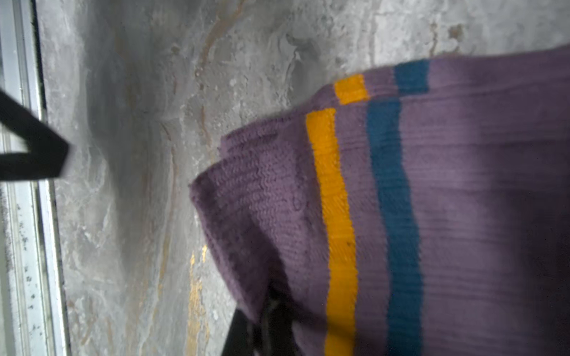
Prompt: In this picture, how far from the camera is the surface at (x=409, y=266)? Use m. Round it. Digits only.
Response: 0.08

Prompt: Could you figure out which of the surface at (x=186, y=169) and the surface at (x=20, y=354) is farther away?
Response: surface at (x=20, y=354)

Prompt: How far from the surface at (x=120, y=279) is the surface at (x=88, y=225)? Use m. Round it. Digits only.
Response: 0.04

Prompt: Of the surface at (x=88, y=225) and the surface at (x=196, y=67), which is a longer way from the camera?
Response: surface at (x=88, y=225)

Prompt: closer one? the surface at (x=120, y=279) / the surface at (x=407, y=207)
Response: surface at (x=407, y=207)

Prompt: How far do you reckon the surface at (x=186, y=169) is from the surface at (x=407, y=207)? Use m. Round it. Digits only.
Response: 0.09

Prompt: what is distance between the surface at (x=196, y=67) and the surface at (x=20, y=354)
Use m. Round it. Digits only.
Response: 0.22

